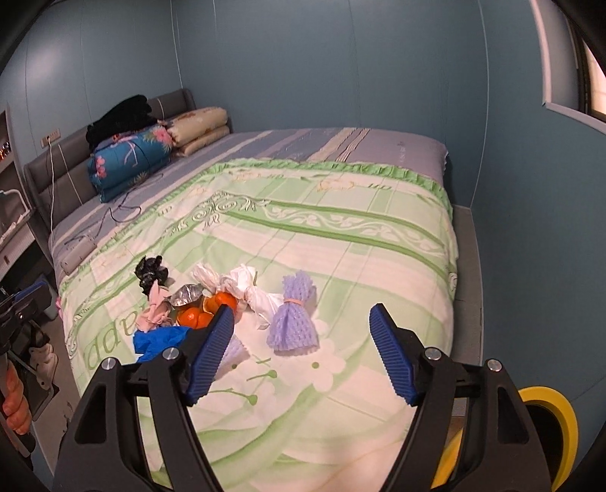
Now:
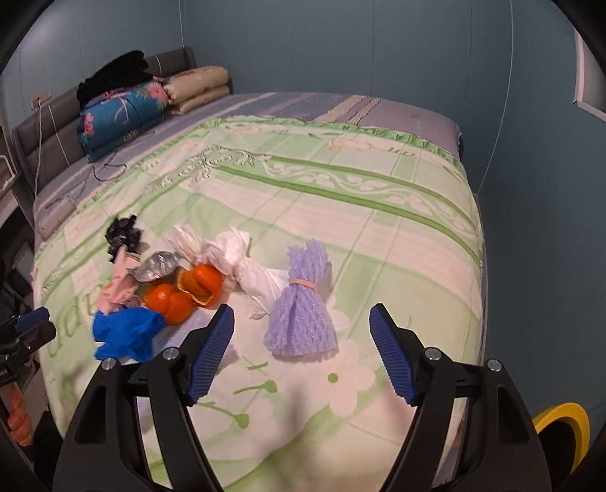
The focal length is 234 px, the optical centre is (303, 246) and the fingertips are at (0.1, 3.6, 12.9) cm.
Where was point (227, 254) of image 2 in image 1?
[239, 284]
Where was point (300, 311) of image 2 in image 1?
[290, 319]
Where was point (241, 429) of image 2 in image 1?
[252, 406]
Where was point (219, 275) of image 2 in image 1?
[234, 300]
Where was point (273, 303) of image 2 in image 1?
[273, 316]
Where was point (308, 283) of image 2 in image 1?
[296, 300]
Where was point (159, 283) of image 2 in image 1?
[188, 307]
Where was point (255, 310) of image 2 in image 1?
[261, 322]
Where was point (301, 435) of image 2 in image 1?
[293, 407]
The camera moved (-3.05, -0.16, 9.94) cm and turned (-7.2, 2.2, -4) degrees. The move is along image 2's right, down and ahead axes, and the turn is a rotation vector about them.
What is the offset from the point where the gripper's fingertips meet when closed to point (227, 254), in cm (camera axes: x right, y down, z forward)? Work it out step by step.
Same point in image 1: (239, 284)
Lens distortion: small
Corrected for the turn = (239, 284) rotated by (7.2, -2.2, 4) degrees = (229, 250)
Parallax in y = 250 − 254 = -4 px, too small to triangulate
Depth by eye ≈ 28.1 cm
Right of the camera ≈ -9.4 cm
Down from the camera ≈ 1.0 cm
Offset = (right, down, depth) − fingertips = (-9.4, 1.0, 28.1) − (0.1, 3.6, 12.9) = (-9.5, -2.6, 15.2) cm
Is that point where the fingertips would close? no
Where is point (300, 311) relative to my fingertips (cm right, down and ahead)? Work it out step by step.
Same point in image 1: (290, 319)
Lens distortion: too large to triangulate
Depth by eye ≈ 20.5 cm
Right of the camera ≈ -0.2 cm
Down from the camera ≈ 5.9 cm
Offset = (right, down, depth) − fingertips = (-0.2, 5.9, 20.5) − (0.1, 3.6, 12.9) = (-0.3, 2.3, 7.6) cm
Is that point where the fingertips would close? no
